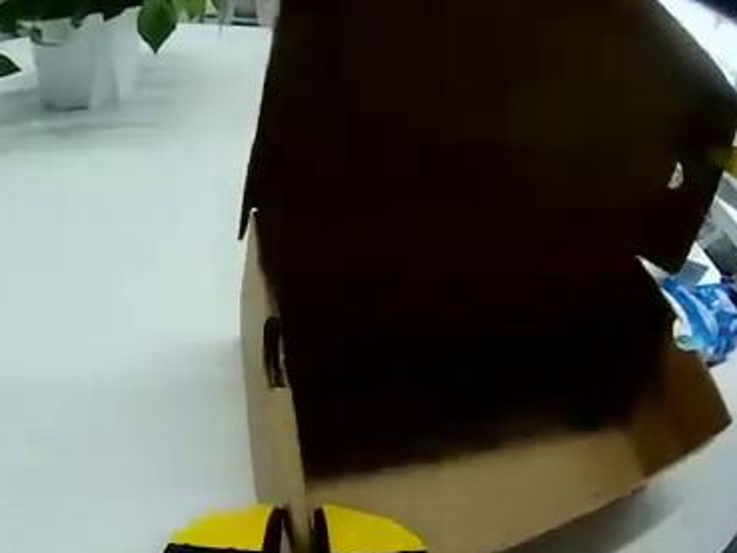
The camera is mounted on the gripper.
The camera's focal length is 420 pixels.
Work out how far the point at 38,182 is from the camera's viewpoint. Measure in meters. I'd estimate 0.288m.
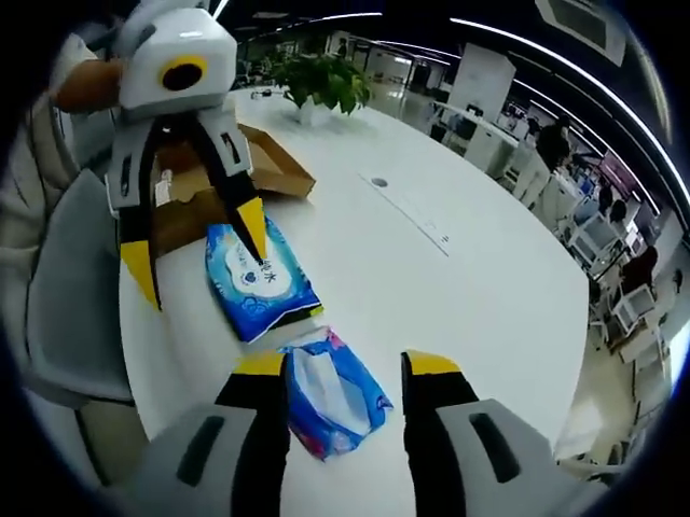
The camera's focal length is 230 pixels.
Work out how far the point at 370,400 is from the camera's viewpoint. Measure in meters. I'd estimate 0.177m.
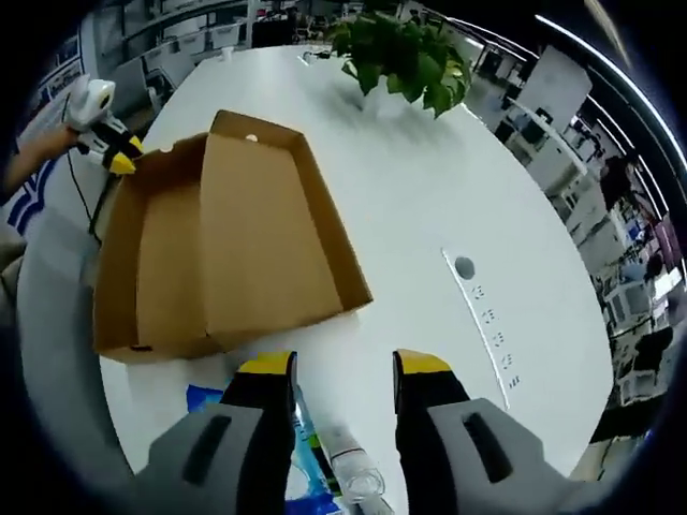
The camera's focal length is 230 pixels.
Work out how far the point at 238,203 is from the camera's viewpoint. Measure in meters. I'd estimate 0.233m.
